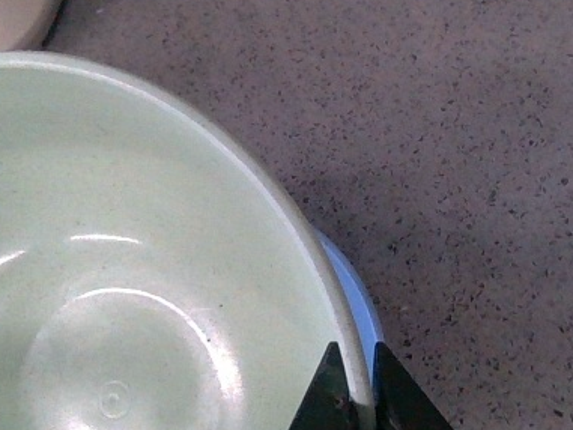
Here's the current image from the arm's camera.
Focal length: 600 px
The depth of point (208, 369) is 14 centimeters.
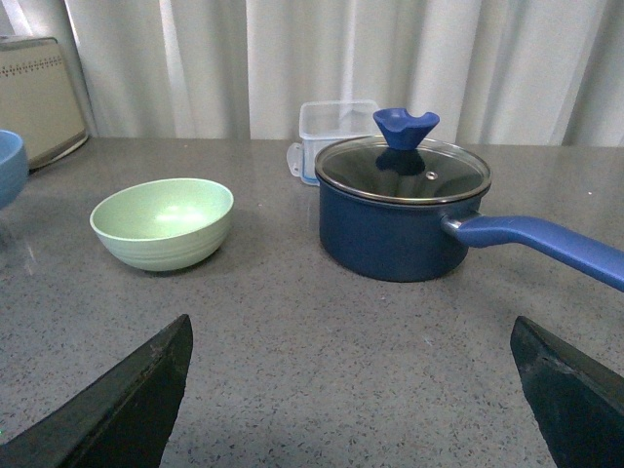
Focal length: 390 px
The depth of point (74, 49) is 68 centimeters.
